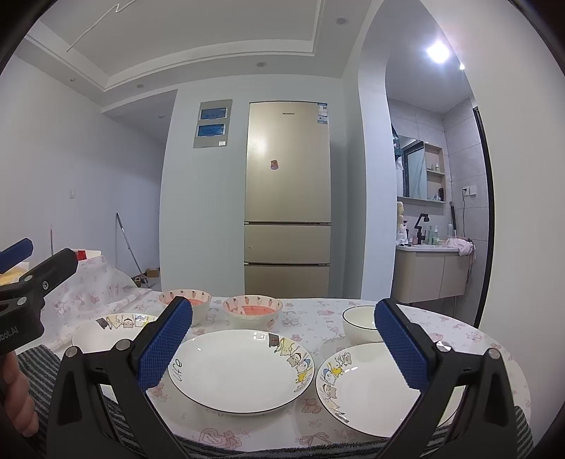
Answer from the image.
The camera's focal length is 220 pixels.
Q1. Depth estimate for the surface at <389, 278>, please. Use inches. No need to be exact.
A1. approx. 53 inches

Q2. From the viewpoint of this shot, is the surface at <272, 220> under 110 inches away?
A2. yes

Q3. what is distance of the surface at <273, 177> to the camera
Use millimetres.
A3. approx. 1258 millimetres

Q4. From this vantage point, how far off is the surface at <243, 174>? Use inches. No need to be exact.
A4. approx. 69 inches

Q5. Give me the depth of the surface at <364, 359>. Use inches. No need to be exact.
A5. approx. 11 inches

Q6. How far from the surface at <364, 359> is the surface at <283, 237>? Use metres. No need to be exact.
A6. approx. 1.01 metres

